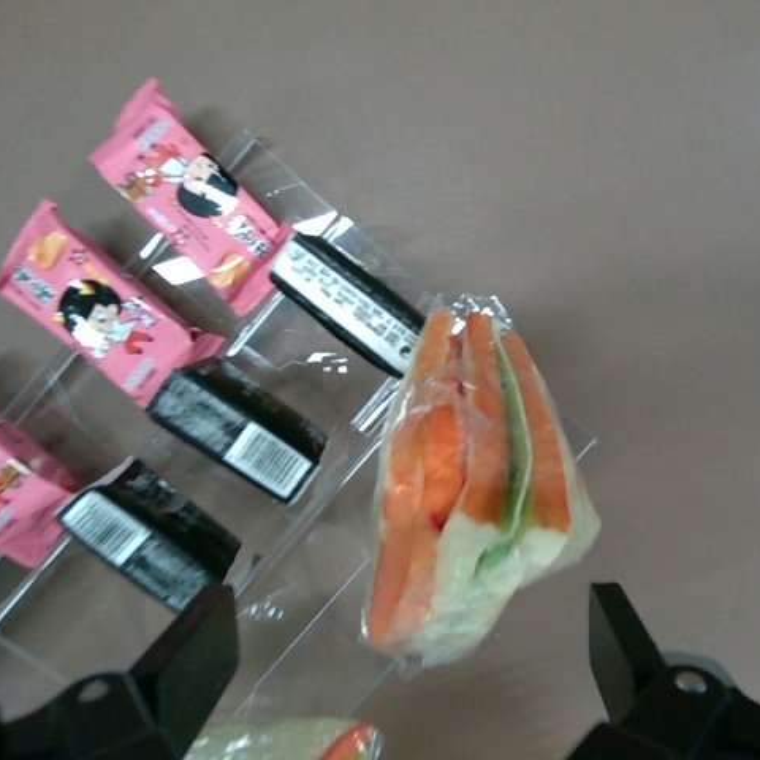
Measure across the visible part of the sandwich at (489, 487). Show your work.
Actual size ≈ 11.1 cm
Edges: (472, 648), (506, 329)
Apparent size = √((506 − 472)² + (648 − 329)²) = 321 px
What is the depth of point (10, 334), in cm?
38.4
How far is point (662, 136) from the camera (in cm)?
40.5
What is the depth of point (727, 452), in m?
0.438
